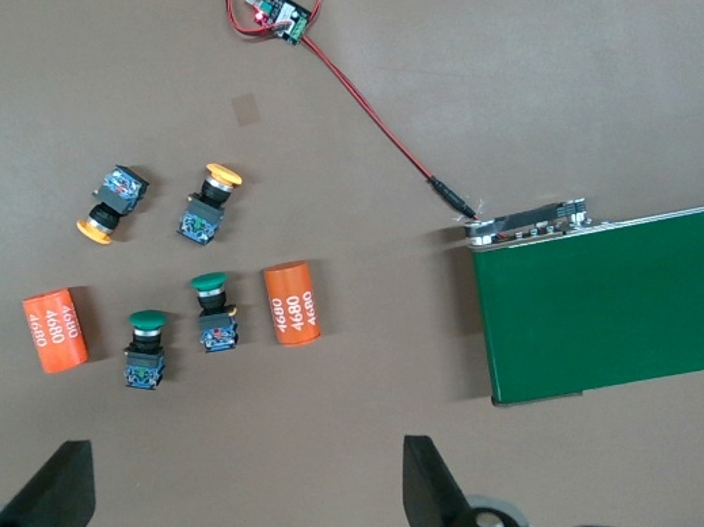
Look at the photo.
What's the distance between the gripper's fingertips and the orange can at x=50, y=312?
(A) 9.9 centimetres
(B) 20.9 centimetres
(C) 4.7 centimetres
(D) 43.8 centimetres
D
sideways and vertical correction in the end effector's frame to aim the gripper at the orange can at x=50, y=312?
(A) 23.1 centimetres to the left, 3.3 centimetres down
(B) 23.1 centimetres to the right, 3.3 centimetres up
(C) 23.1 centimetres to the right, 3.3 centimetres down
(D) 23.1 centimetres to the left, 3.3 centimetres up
A
